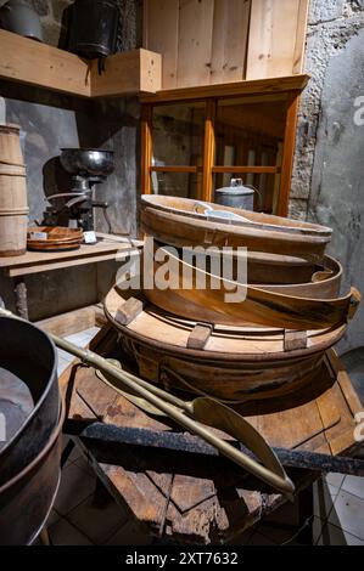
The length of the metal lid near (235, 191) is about 0.6 ft.
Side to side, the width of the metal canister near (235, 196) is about 0.6 ft.
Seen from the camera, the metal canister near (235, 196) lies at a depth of 6.4 ft.
